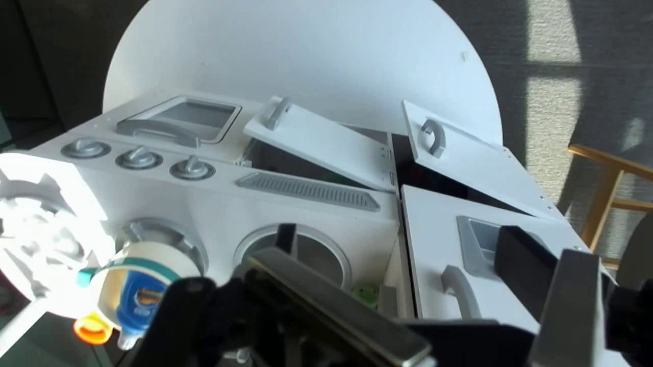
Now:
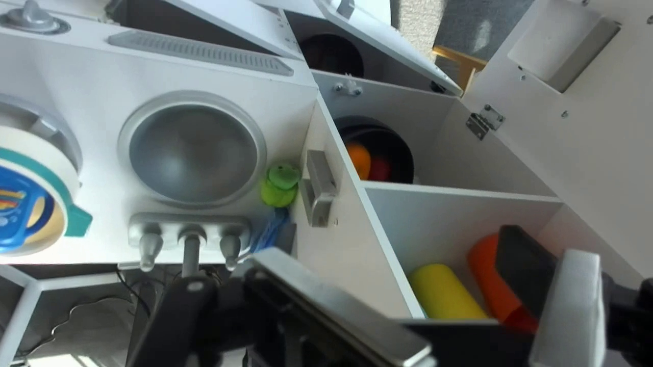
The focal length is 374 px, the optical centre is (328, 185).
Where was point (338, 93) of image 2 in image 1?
hidden
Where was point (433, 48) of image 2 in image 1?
[569, 146]
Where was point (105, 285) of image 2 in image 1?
hidden
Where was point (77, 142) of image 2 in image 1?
[206, 255]
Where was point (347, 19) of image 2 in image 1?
[436, 159]
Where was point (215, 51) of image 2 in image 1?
[315, 188]
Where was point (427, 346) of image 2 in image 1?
on the gripper
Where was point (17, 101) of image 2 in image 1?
[172, 225]
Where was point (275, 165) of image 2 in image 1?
[357, 287]
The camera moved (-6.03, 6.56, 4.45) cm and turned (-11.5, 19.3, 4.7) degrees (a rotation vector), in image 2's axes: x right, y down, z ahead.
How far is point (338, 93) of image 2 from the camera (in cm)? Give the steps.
In image 1: hidden, so can't triangulate
Estimated depth ≈ 52.8 cm
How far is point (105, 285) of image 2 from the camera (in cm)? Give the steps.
In image 1: hidden, so can't triangulate
Estimated depth ≈ 218.6 cm
